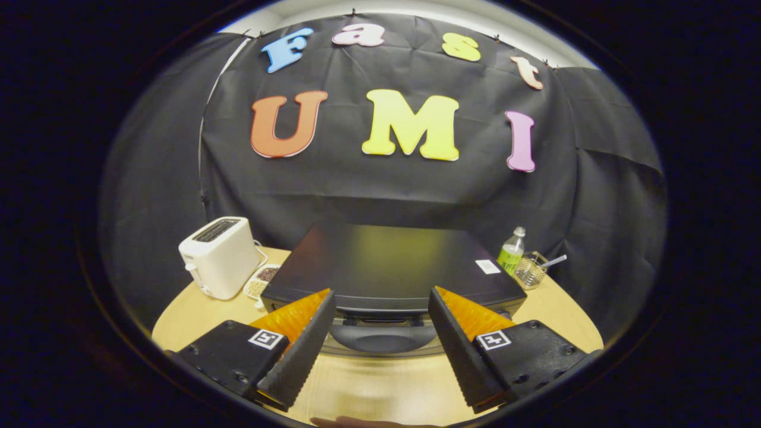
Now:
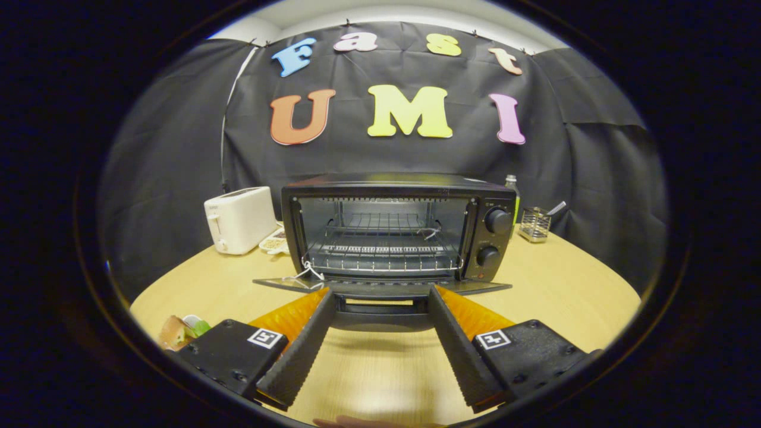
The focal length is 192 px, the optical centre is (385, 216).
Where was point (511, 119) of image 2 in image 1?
[524, 142]
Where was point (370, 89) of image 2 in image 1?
[369, 94]
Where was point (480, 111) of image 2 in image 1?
[492, 130]
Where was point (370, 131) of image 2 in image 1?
[364, 146]
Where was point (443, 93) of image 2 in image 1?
[454, 105]
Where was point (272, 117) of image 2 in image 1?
[253, 122]
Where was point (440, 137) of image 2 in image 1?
[444, 160]
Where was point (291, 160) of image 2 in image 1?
[273, 175]
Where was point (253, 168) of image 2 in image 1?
[232, 183]
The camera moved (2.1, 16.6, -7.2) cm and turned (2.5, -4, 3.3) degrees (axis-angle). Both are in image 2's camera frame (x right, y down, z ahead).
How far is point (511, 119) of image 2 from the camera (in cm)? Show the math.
In image 1: (524, 142)
Lens distortion: too large to triangulate
Estimated depth ≈ 68.9 cm
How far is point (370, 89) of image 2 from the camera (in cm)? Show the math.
In image 1: (369, 94)
Lens distortion: too large to triangulate
Estimated depth ≈ 70.8 cm
